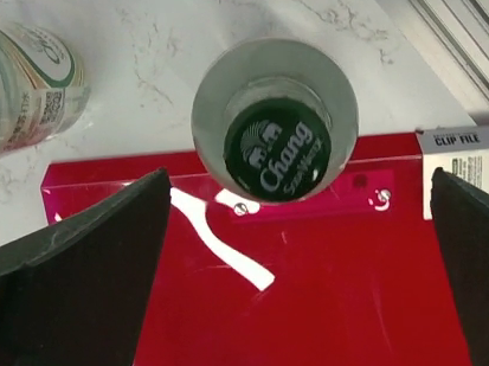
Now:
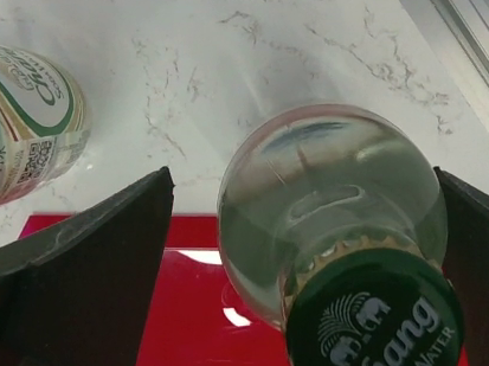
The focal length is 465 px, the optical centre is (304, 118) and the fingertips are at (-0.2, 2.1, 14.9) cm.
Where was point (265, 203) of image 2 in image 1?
[218, 90]
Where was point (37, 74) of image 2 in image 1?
[43, 40]
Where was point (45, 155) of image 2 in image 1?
[58, 103]
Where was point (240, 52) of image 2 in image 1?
[208, 11]
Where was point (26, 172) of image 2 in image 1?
[45, 116]
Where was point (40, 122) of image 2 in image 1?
[51, 76]
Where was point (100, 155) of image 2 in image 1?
[100, 110]
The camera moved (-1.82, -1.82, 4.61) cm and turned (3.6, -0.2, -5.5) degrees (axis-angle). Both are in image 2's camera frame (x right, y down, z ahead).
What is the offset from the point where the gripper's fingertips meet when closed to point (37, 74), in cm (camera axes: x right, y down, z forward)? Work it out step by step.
Same point in image 1: (43, 40)
Lens distortion: small
With the camera's turn undone = (43, 40) rotated by (-3.6, 0.2, 5.5) degrees = (55, 46)
Disparity in y = 46 - 74 = -28 px
Pixels from centre = 46 - 118 = -72 px
Depth = (focal length × move down - pixels from centre × move ahead) / disparity = (465 × (-1.82) - (-72) × 4.61) / (-28) = (-846.3 - (-331.92)) / (-28) = -514.38 / (-28) = 18.4 cm
Right of the camera = (x - centre x) × depth / focal length = (37 - 304) × 18.4 / 465 = -10.6 cm
Down from the camera = (y - centre y) × depth / focal length = (74 - 118) × 18.4 / 465 = -1.7 cm
Offset = (right, down, depth) - fingertips = (-10.6, -1.7, 18.4) - (-0.2, 2.1, 14.9) = (-10.4, -3.8, 3.5) cm
Would the fingertips close on that exact spot? no
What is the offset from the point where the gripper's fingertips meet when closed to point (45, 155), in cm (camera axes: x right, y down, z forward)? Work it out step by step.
Same point in image 1: (58, 103)
Lens distortion: small
With the camera's turn undone = (58, 103) rotated by (-3.6, 0.2, 5.5) degrees = (62, 109)
Disparity in y = 109 - 155 = -46 px
Pixels from centre = 109 - 118 = -9 px
Depth = (focal length × move down - pixels from centre × move ahead) / disparity = (465 × (-1.82) - (-9) × 4.61) / (-46) = (-846.3 - (-41.49)) / (-46) = -804.81 / (-46) = 17.5 cm
Right of the camera ≈ -9.9 cm
Down from the camera ≈ 1.4 cm
Offset = (right, down, depth) - fingertips = (-9.9, 1.4, 17.5) - (-0.2, 2.1, 14.9) = (-9.7, -0.7, 2.6) cm
Would the fingertips close on that exact spot? no
